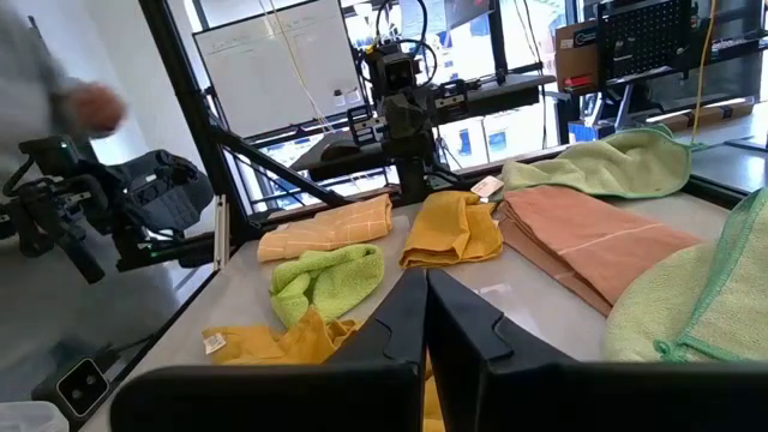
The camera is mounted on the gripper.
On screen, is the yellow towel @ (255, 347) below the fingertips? Yes
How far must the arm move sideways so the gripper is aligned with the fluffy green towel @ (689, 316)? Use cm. Right 20.6 centimetres
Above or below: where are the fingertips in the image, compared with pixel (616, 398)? Above
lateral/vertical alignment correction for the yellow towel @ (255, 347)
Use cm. Left 14.4 centimetres; down 19.9 centimetres
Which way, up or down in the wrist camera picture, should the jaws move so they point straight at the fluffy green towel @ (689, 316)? Down
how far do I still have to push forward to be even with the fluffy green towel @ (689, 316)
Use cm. ~14.1 centimetres
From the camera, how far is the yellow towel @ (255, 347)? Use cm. ~38.3 centimetres
